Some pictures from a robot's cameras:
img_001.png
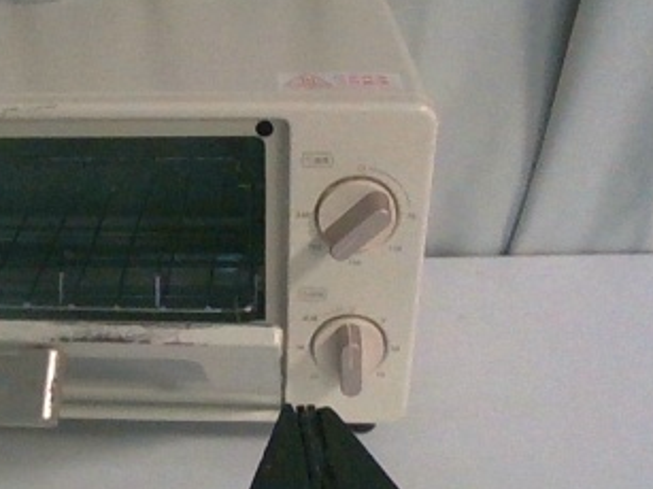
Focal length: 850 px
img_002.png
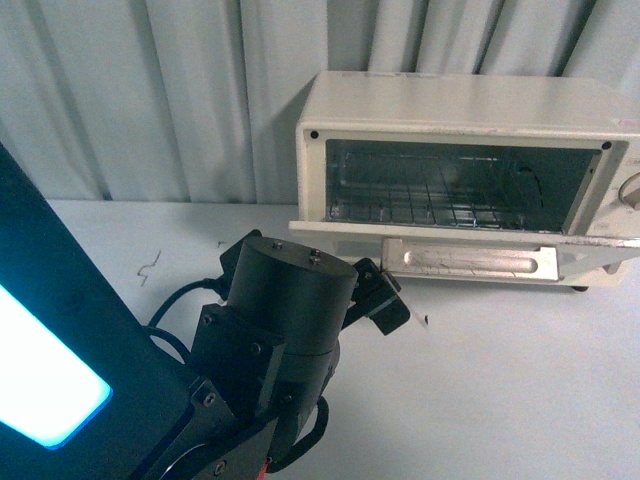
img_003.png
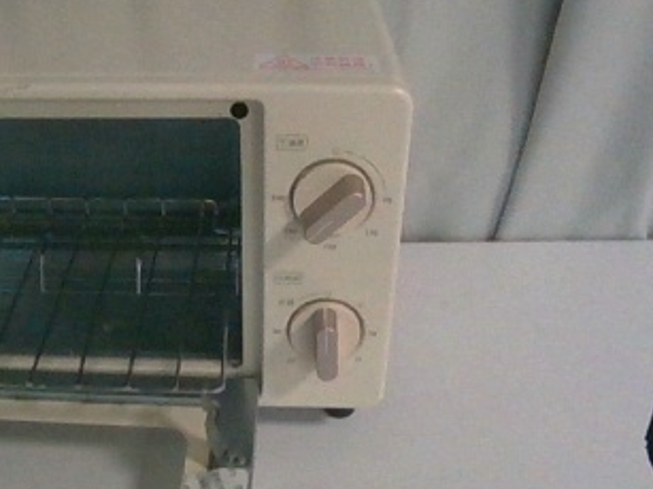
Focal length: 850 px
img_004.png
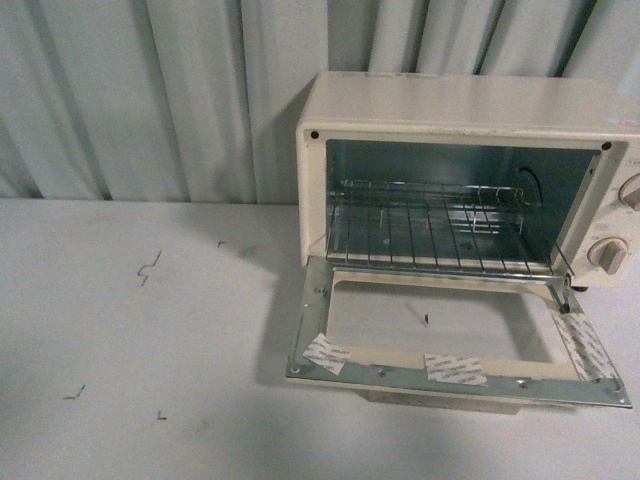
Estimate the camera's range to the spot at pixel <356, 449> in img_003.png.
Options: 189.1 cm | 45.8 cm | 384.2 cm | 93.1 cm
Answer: 45.8 cm
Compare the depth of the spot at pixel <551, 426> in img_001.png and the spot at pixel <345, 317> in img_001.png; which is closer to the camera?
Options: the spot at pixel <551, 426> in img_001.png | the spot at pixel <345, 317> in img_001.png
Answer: the spot at pixel <345, 317> in img_001.png
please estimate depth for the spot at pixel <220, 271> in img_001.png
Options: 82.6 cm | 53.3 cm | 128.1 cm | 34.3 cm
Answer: 53.3 cm
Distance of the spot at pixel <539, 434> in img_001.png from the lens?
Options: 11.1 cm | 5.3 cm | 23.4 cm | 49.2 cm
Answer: 49.2 cm
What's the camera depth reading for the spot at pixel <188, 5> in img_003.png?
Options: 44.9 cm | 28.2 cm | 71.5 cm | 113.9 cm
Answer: 44.9 cm
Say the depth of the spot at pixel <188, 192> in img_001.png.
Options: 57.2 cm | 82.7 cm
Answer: 57.2 cm
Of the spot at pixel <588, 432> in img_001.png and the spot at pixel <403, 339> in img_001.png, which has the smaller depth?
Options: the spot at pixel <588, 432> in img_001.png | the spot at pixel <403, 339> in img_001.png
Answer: the spot at pixel <403, 339> in img_001.png
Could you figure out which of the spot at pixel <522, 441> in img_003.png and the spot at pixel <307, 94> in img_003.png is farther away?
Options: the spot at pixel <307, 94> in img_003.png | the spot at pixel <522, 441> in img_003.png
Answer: the spot at pixel <522, 441> in img_003.png
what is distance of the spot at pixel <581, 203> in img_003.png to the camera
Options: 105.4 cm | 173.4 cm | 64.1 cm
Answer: 64.1 cm
